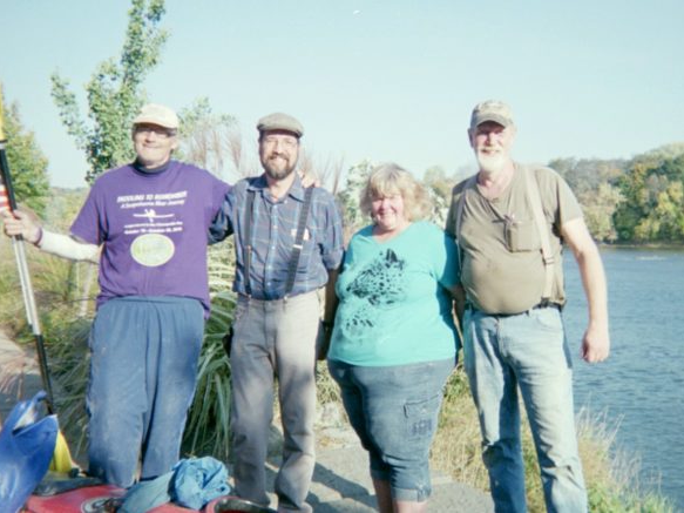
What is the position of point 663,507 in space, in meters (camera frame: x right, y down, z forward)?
(2.57, 2.00, 6.36)

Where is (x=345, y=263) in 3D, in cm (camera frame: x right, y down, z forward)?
(2, 3, 365)

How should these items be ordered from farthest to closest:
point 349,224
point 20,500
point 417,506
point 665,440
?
point 665,440, point 349,224, point 417,506, point 20,500

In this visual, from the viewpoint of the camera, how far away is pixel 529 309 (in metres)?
3.40

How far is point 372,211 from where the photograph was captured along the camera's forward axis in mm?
3525

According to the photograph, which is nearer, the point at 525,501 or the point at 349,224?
the point at 525,501

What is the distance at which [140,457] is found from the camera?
13.6 ft

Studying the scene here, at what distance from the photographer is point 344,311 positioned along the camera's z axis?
350cm

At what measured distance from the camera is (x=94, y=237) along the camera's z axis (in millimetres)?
3861

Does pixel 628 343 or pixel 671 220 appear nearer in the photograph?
pixel 628 343

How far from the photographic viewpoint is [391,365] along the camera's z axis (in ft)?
10.9

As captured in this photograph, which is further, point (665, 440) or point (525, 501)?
point (665, 440)

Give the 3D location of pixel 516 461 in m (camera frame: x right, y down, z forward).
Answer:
(0.78, 0.91, 3.57)

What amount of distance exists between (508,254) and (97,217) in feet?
6.29

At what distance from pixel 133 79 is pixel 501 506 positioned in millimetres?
7116

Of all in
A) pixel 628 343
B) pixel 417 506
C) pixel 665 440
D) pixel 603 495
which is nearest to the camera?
pixel 417 506

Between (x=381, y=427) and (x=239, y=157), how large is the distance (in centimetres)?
582

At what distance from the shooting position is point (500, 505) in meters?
3.61

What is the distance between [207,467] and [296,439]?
1136 mm

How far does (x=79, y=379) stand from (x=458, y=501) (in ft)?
10.3

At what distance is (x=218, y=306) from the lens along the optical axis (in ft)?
19.8

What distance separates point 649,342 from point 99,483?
18389 mm

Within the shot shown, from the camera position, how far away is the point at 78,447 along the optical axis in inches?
208
